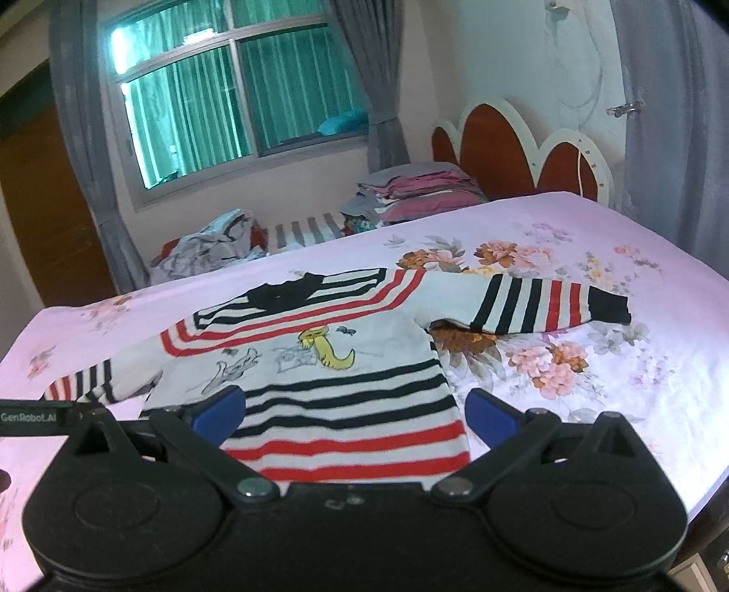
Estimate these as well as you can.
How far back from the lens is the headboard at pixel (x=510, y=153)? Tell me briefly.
Approximately 1.26 m.
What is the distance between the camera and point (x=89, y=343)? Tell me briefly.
0.60 m.
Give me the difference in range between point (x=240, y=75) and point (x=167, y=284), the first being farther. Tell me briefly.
0.80 m.
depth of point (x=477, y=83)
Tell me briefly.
It's about 1.38 m away.
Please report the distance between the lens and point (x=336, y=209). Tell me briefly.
Depth: 2.07 m.
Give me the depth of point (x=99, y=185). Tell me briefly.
Estimated at 1.50 m.
